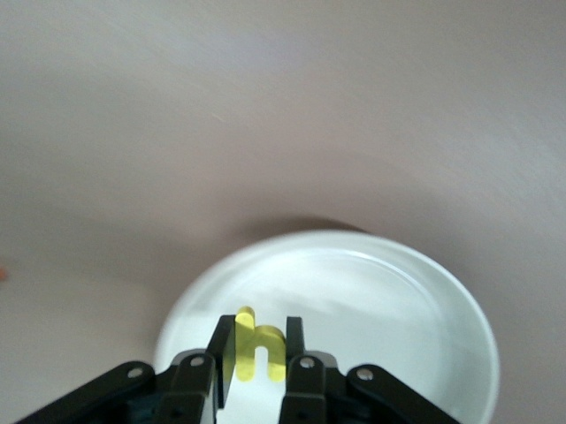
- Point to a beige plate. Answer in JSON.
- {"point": [425, 308]}
